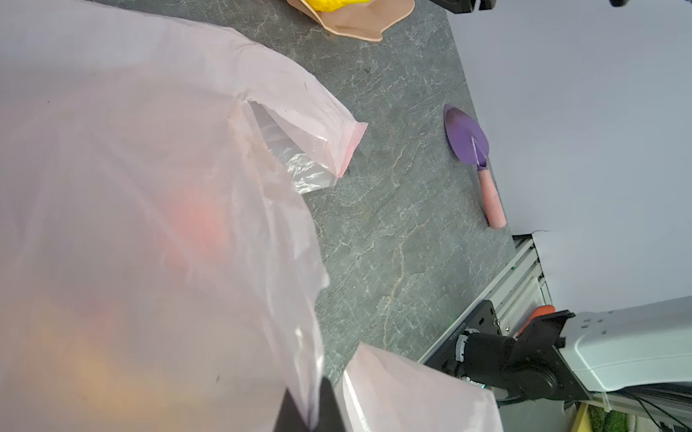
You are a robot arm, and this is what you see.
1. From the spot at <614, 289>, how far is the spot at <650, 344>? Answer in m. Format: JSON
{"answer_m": 0.406}
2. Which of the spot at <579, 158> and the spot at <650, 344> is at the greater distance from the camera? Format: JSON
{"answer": "spot at <579, 158>"}
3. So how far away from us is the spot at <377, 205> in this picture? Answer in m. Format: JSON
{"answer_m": 0.436}
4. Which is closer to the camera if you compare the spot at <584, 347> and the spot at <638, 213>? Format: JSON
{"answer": "spot at <584, 347>"}
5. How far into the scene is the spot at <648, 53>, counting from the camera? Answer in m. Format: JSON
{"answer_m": 0.529}
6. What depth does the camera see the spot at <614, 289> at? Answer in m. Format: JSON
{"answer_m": 0.668}
